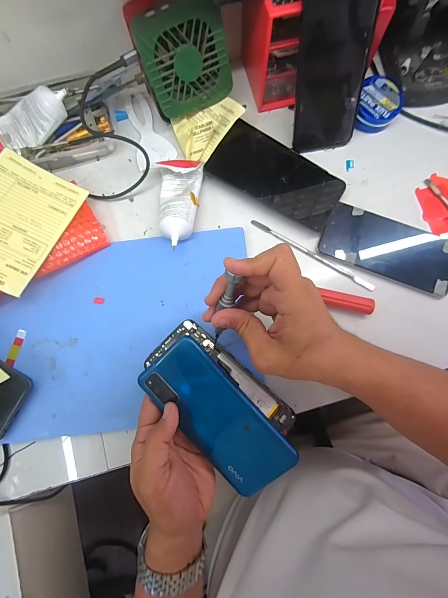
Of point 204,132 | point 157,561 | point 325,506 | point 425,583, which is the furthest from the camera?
point 204,132

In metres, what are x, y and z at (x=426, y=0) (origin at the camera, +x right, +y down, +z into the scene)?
(0.231, -0.339, 0.334)

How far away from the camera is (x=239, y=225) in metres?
0.373

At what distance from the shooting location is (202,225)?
376 millimetres

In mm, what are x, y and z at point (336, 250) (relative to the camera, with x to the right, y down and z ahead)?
(135, -59, 354)

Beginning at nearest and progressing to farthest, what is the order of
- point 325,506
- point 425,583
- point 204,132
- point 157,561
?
point 425,583, point 157,561, point 325,506, point 204,132

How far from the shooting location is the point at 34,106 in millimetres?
360

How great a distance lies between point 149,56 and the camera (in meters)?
0.320

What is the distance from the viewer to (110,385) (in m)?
0.334

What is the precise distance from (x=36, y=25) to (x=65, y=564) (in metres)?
0.650

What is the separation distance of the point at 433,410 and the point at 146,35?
464 millimetres

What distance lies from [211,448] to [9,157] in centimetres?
39.9

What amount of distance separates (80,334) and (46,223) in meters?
0.136

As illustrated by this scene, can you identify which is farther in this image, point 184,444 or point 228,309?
point 184,444

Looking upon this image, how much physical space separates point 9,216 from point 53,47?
8.36 inches

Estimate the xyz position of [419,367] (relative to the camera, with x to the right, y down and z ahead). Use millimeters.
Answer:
(191, 67, 287)

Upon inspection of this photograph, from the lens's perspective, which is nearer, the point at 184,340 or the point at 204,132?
the point at 184,340

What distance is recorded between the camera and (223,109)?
0.378 m

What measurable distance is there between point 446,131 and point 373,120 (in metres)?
0.103

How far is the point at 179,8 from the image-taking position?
30.7cm

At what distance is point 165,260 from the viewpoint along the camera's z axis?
36.0 centimetres

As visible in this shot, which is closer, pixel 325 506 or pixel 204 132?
pixel 325 506

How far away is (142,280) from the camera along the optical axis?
35.5 cm
